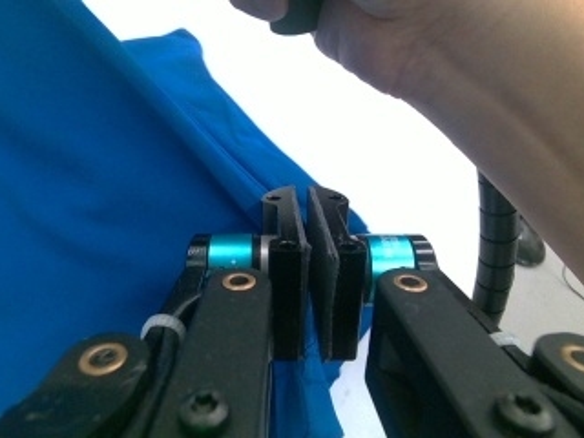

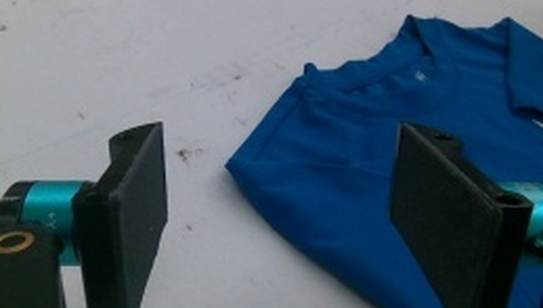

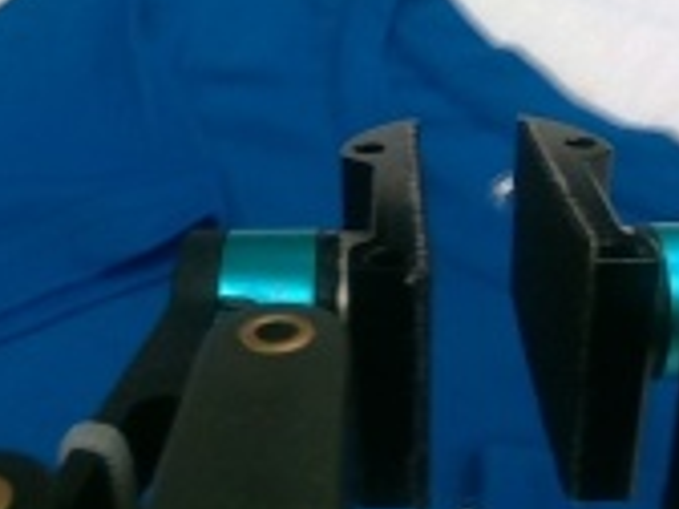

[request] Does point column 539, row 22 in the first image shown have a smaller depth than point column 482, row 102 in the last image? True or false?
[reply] true
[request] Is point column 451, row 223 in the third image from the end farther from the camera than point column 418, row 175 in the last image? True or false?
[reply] true
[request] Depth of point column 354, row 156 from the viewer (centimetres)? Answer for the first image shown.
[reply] 28.8
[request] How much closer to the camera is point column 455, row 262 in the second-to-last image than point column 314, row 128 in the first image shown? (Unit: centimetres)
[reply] 20.2
